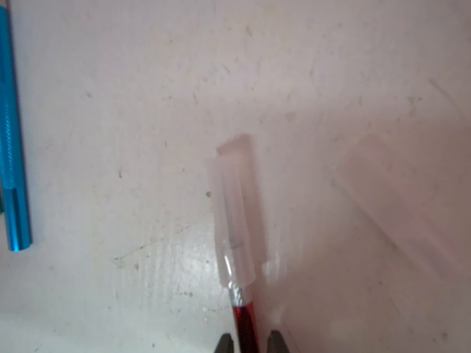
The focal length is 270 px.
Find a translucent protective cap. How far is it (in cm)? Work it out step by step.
Pixel: (232, 238)
Endpoints: (220, 155), (239, 287)
Apparent size = sqrt((239 - 220)^2 + (287 - 155)^2) = 133 px
Physical size: about 4.6 cm
Depth = focal length * physical size / apparent size = 270 * 4.6 / 133 = 9.3 cm
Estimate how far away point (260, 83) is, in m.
0.086
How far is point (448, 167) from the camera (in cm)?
7.7
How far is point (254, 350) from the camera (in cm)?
10.2
